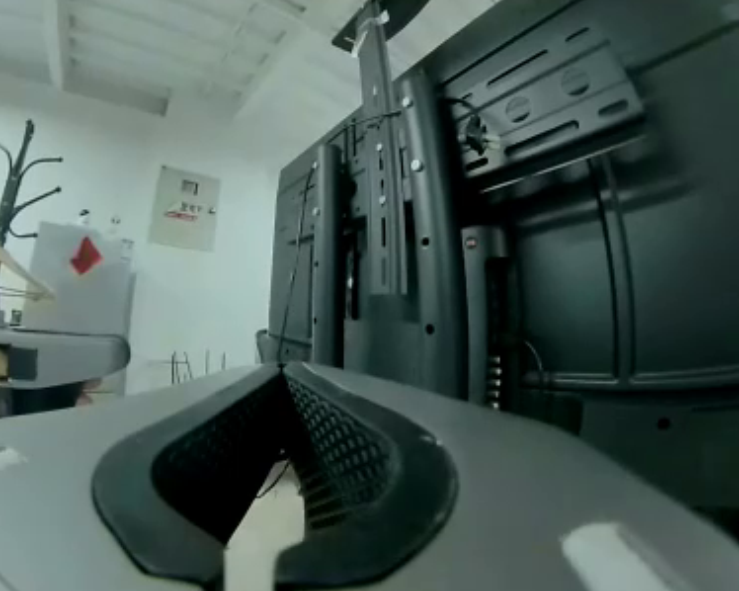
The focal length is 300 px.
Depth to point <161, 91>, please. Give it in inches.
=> About 64.2 inches.
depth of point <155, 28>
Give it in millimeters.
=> About 1063 millimeters.
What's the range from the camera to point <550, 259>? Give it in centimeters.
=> About 35.7 centimeters.
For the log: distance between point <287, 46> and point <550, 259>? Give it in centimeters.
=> About 193.3 centimeters.
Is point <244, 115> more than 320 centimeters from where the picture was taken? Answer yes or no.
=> No.
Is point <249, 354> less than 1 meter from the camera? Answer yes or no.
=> No.
